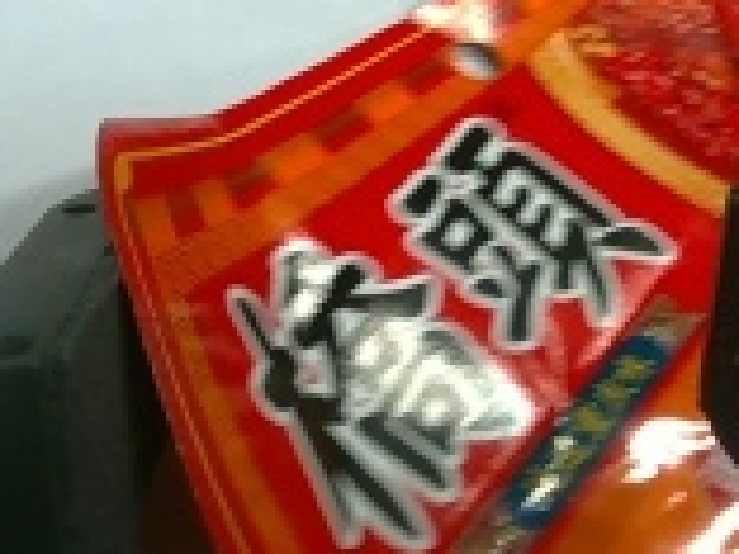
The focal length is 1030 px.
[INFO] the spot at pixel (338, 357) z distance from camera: 0.111 m
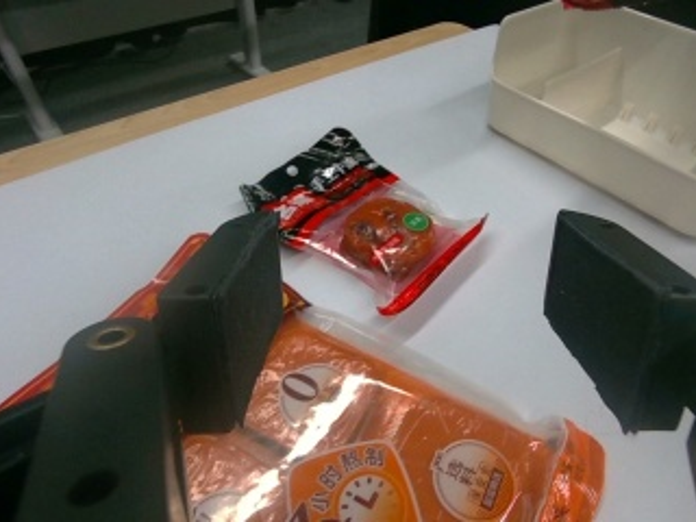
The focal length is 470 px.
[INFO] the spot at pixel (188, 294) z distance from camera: 0.074 m
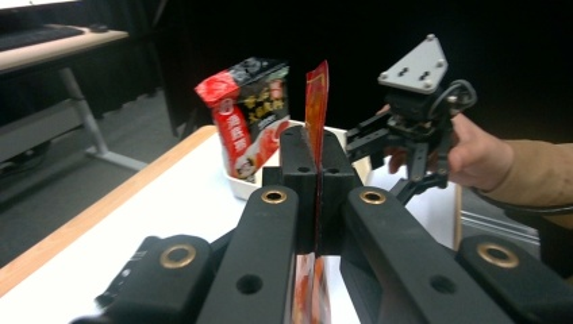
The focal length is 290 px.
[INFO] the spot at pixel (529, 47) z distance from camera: 0.719 m
